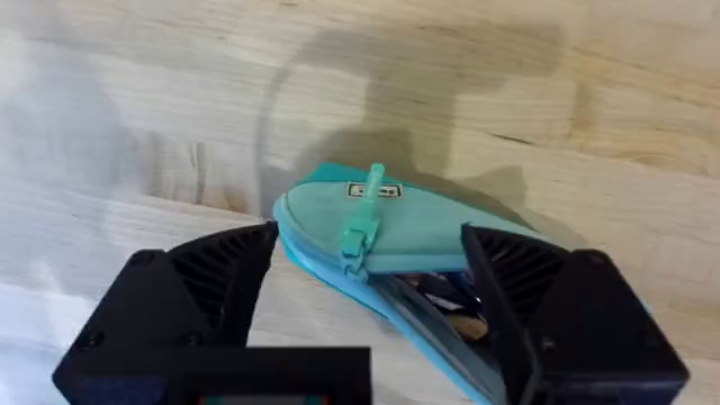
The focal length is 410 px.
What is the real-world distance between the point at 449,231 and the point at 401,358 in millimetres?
144

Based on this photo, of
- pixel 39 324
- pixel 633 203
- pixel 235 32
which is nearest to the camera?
pixel 235 32

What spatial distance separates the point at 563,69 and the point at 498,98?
0.045m

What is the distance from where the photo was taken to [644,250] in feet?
0.987

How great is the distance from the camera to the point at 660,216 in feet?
0.967

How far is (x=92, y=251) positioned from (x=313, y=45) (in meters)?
0.222

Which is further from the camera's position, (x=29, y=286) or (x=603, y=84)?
(x=29, y=286)

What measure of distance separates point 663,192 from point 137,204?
375 mm

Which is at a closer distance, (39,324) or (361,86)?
(361,86)

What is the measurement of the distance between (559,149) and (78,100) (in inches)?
13.08

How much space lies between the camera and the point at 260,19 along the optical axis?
268 millimetres

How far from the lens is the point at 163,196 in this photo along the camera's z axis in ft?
0.970

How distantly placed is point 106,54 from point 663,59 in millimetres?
369

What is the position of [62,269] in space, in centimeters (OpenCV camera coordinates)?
(-22.8, 5.5, 30.9)

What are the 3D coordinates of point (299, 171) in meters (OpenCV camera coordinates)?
(-0.046, -0.018, 0.290)

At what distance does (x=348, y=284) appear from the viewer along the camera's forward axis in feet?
0.725

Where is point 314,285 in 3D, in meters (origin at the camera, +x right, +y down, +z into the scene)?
(-0.038, 0.067, 0.310)

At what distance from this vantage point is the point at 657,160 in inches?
11.24

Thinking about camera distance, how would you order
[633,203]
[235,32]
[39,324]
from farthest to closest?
[39,324] > [633,203] > [235,32]

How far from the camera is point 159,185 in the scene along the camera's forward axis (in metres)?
0.294

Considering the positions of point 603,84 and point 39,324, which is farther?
point 39,324

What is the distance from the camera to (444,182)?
11.45 inches

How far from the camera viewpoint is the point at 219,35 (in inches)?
10.64
